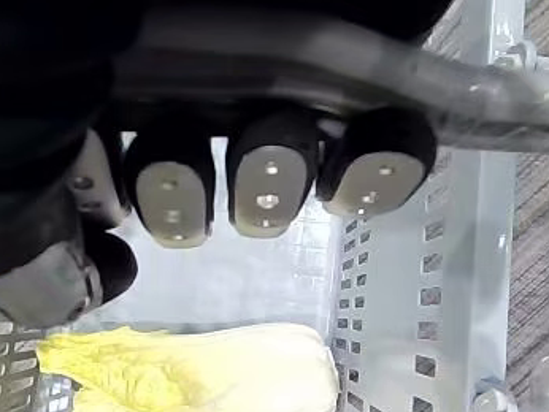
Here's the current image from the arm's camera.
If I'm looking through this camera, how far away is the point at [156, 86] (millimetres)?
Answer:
73
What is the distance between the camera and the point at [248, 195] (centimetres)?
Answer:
9.5
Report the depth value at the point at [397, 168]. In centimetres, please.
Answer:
9.1
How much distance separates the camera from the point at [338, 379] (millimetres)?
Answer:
324
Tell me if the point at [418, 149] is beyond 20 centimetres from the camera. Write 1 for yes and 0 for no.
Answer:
0
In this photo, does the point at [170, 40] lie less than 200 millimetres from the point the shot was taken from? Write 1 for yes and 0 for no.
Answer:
1
